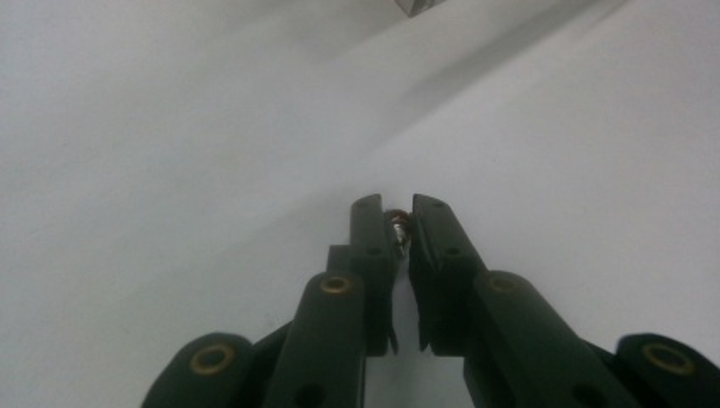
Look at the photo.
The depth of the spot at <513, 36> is 14.9 centimetres.
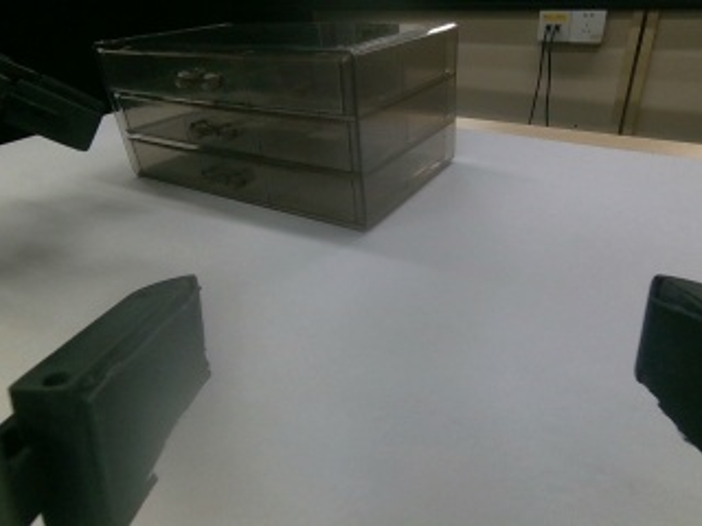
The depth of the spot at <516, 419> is 16.6 centimetres.
